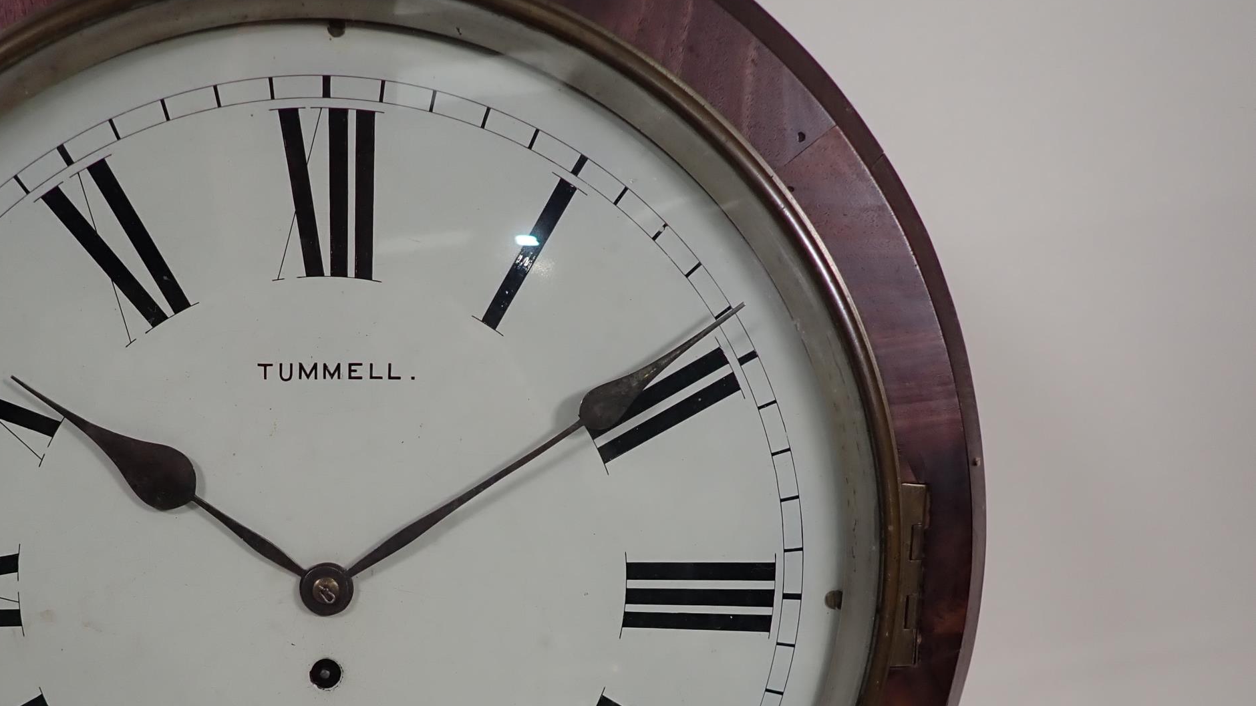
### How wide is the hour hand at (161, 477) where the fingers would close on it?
Approx. 1.8 centimeters

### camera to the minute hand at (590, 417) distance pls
Approx. 58.9 centimeters

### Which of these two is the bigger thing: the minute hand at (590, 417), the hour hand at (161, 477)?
The minute hand

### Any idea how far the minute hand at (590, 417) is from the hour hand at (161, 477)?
Approx. 12.2 centimeters

